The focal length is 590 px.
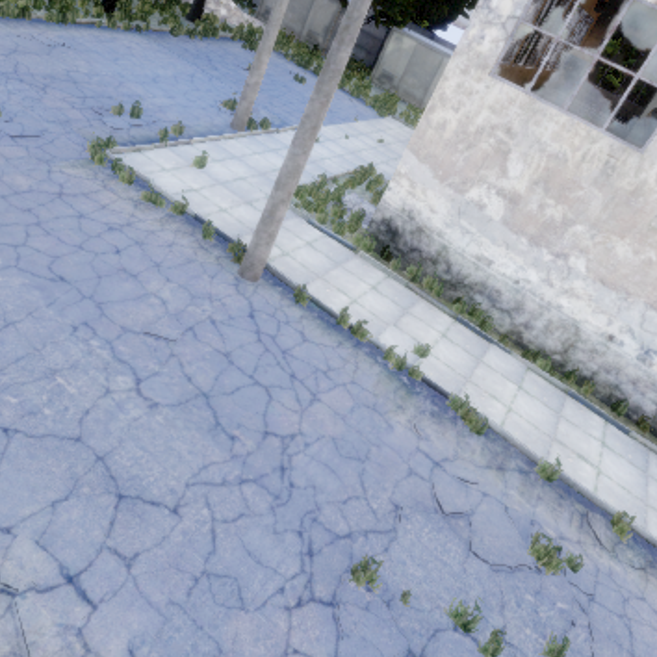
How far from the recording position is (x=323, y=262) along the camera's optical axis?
566 inches

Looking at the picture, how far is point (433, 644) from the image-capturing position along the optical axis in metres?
8.04

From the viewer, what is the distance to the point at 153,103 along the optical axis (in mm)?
18002

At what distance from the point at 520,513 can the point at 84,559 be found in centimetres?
672

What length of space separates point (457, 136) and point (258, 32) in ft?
76.8

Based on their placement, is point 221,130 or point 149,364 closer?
point 149,364

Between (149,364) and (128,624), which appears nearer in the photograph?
(128,624)

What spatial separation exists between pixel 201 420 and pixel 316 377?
2499 mm

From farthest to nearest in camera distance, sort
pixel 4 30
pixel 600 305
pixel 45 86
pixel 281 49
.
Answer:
pixel 281 49 > pixel 4 30 > pixel 45 86 > pixel 600 305

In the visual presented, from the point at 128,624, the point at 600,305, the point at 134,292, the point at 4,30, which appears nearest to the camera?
the point at 128,624

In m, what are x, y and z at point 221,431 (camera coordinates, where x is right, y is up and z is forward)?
(-1.58, -1.45, 9.22)

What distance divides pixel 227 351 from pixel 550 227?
7972 mm

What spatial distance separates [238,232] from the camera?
1387 centimetres

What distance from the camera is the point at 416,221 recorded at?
15005 millimetres

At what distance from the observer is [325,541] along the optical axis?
8.54 m

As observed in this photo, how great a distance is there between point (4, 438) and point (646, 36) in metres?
29.9

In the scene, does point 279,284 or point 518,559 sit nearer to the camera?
point 518,559

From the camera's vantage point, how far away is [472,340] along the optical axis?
1430 centimetres

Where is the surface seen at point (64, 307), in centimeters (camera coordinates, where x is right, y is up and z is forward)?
(-431, 42, 984)

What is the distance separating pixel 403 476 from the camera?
10.0 m

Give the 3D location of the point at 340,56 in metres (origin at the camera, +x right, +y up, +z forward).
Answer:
(0.21, 4.79, 9.79)

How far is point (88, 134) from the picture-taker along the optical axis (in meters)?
14.7

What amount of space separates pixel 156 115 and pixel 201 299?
28.9 ft
